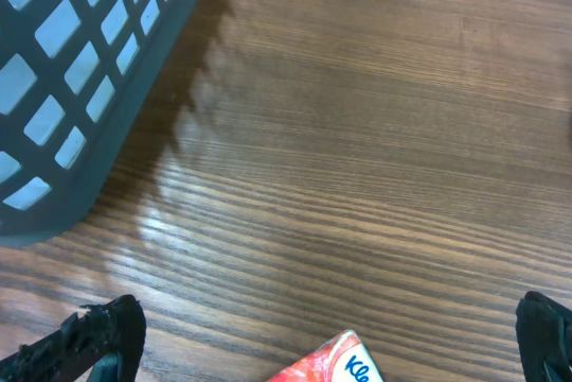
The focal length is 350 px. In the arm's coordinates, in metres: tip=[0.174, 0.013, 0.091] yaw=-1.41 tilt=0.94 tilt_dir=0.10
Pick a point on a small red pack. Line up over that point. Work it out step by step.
Small red pack: pixel (333, 364)
Going straight down, the gripper lands at: (321, 340)
Error right in the image ≈ 0.005 m
Error up in the image ≈ -0.011 m
Image right, in the arm's axes = (cos(yaw), sin(yaw)) = (cos(-1.41), sin(-1.41)) = (0.160, -0.987)
Image up, in the arm's axes = (-sin(yaw), cos(yaw)) = (0.987, 0.160)
Move = error right × image right + error up × image up = 0.005 × (0.160, -0.987) + (-0.011) × (0.987, 0.160) = (-0.010, -0.007) m
Target = tip + move = (0.174, 0.013) + (-0.010, -0.007) = (0.164, 0.006) m
Distance to move = √((-0.010)² + (-0.007)²) = 0.012 m
Lined up already (within 0.02 m)? 0.012 < 0.02, so yes
